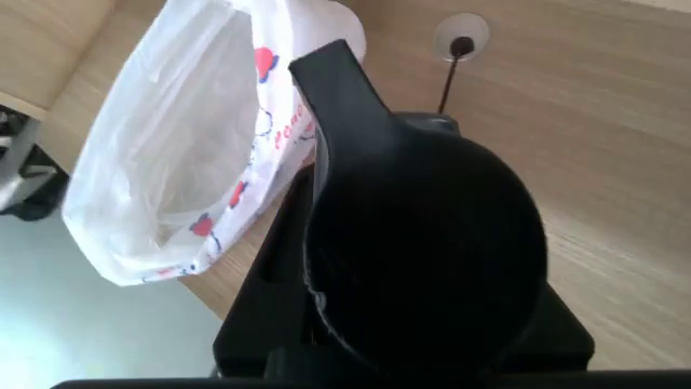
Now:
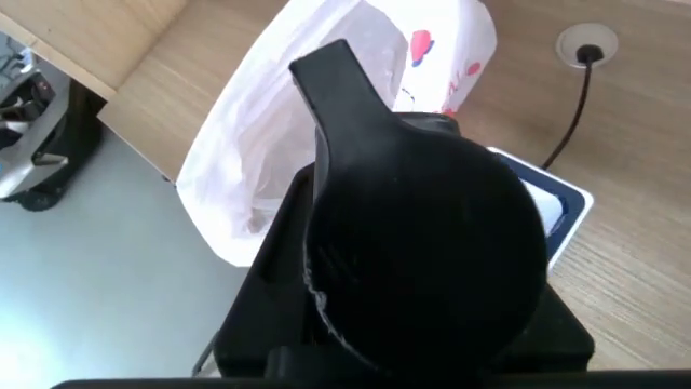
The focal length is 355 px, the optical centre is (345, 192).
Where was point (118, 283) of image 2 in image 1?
[112, 284]
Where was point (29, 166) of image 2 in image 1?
[18, 180]
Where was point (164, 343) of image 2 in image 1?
[158, 337]
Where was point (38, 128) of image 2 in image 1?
[20, 141]
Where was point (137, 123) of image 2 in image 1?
[66, 144]
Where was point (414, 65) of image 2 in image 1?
[261, 81]
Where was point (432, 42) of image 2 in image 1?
[276, 57]
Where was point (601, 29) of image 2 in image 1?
[475, 19]
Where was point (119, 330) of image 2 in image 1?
[116, 328]
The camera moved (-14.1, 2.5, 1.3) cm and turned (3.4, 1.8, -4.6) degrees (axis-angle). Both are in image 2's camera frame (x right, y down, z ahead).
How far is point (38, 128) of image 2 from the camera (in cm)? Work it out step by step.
Match in image 1: (20, 141)
Lens distortion: small
Corrected for the turn = (20, 141) rotated by (-3.4, -1.8, 4.6) degrees = (6, 134)
Shift in x = 6 − 38 = -32 px
Pixels from centre = 6 − 345 = -339 px
Depth = (focal length × move right − pixels from centre × move ahead) ÷ shift = (355 × (-14.1) − (-339) × 1.3) ÷ (-32) = (-5005.5 − (-440.7)) ÷ (-32) = -4564.8 ÷ (-32) = 142.7 cm
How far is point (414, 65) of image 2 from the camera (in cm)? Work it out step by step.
Match in image 1: (261, 81)
Lens distortion: small
Corrected for the turn = (261, 81) rotated by (-3.4, -1.8, 4.6) degrees = (259, 96)
Shift in x = 259 − 414 = -155 px
Pixels from centre = 259 − 345 = -86 px
Depth = (focal length × move right − pixels from centre × move ahead) ÷ shift = (355 × (-14.1) − (-86) × 1.3) ÷ (-155) = (-5005.5 − (-111.8)) ÷ (-155) = -4893.7 ÷ (-155) = 31.6 cm
